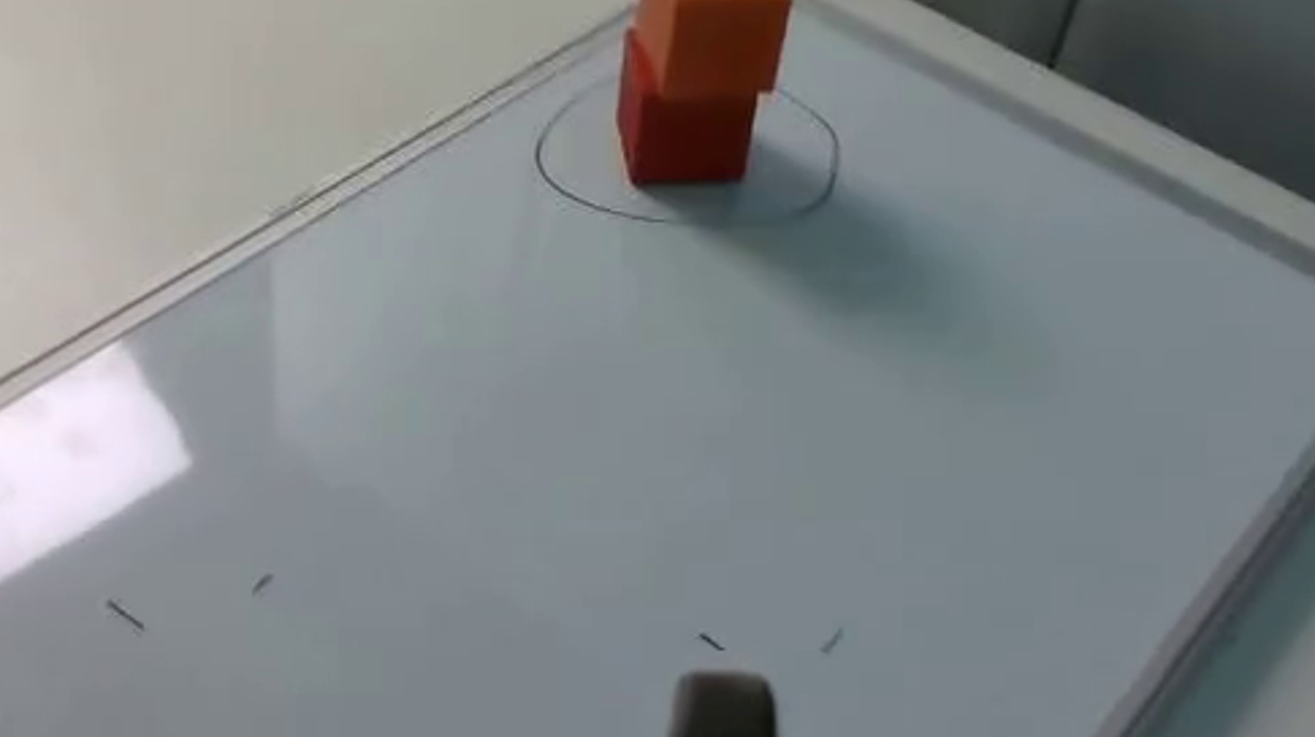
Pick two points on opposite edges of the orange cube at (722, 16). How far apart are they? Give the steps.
Physical size ≈ 6.4 cm
Edge pixels: (635, 16), (787, 16)
Apparent size = 787 - 635 = 152 px
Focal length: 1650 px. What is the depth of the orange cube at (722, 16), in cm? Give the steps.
Distance = focal length × physical size / apparent size = 1650 × 6.4 / 152 = 69.5 cm
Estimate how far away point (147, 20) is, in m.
0.770
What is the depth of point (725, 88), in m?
0.678
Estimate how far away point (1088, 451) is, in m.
0.630
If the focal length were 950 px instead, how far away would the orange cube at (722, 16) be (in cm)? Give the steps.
Distance = focal length × physical size / apparent size = 950 × 6.4 / 152 = 40.0 cm
